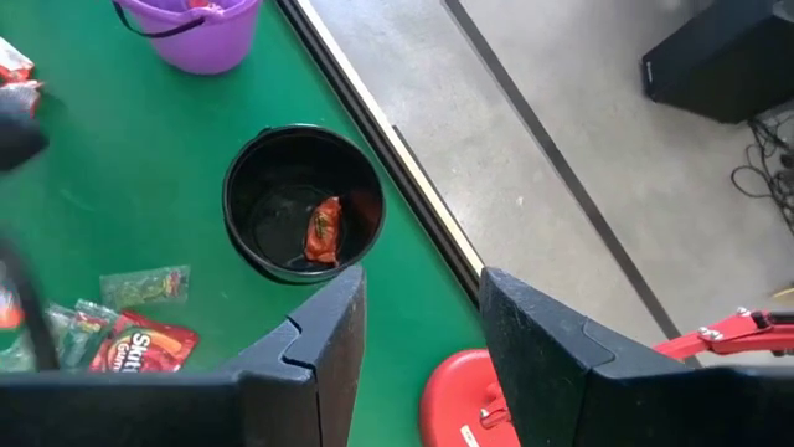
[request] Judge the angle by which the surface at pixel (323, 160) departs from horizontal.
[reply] 84°.
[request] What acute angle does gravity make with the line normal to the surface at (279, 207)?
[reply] 7°.
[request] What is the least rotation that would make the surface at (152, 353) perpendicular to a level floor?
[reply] 83°.
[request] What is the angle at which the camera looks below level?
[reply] 67°.
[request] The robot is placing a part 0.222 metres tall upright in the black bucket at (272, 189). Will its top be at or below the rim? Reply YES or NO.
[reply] NO.
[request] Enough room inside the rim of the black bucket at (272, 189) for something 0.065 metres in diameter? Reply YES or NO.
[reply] YES.
